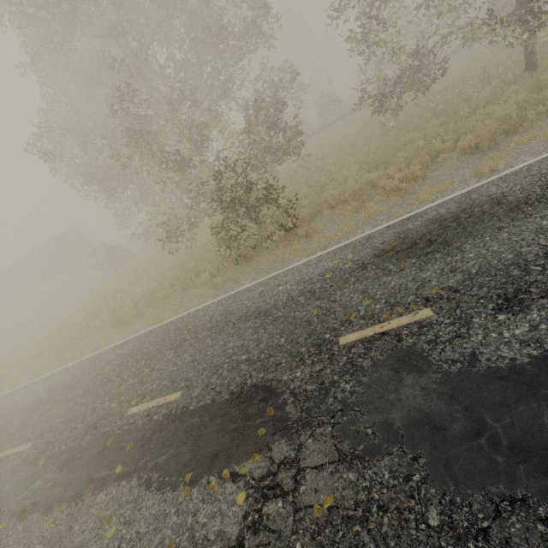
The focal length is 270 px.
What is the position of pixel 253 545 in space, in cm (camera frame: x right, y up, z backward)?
(-23, -308, -310)

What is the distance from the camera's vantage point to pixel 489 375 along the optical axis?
3.23 meters

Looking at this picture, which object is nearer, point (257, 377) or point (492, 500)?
point (492, 500)

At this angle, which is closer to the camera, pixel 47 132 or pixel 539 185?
pixel 539 185

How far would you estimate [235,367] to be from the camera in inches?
220

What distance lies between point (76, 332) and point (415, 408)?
15386 millimetres

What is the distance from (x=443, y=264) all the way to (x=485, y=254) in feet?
2.03

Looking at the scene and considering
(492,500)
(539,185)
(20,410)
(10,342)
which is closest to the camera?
(492,500)

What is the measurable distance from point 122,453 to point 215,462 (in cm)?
243

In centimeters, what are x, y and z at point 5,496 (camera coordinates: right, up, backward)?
(-594, -491, -606)

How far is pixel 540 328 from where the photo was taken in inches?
132

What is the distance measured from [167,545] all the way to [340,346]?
357cm

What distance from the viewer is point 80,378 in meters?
9.16

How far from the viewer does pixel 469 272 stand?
4.55 meters

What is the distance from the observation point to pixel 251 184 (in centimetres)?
972

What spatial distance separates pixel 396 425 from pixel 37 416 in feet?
34.4

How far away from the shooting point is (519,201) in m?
5.38

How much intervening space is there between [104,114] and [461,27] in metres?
16.7

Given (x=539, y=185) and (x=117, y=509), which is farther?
(x=539, y=185)

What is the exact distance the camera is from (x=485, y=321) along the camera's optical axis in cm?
376

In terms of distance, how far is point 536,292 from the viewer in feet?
12.2

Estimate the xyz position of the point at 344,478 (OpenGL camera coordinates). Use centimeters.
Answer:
(82, -236, -316)

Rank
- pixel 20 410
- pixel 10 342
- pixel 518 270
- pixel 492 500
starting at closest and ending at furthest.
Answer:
pixel 492 500, pixel 518 270, pixel 20 410, pixel 10 342
